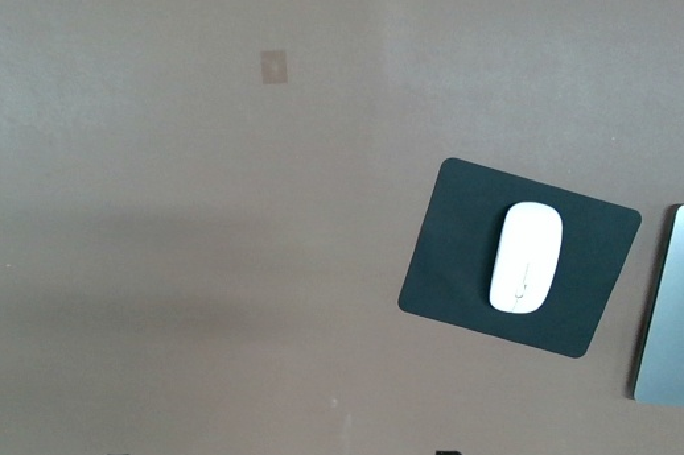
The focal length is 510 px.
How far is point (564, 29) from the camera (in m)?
0.466
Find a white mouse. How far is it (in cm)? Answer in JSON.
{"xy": [532, 230], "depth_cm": 49.0}
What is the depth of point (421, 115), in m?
0.489
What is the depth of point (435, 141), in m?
0.494
